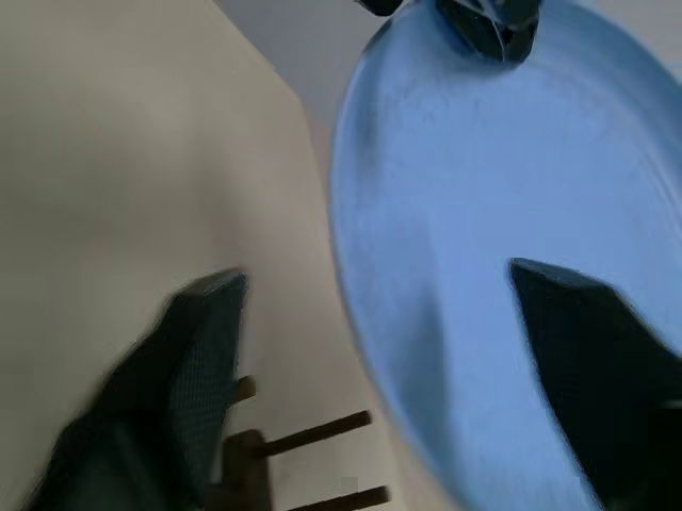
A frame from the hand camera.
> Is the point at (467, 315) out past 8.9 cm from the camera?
yes
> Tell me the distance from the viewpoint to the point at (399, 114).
about 14.8 cm
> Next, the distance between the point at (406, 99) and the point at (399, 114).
about 0.8 cm
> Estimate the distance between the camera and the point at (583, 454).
about 7.5 cm
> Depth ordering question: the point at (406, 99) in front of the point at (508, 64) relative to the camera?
yes
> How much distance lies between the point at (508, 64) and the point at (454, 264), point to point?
about 10.0 cm
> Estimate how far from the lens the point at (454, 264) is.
about 13.7 cm
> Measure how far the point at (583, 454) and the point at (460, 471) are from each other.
about 3.9 cm
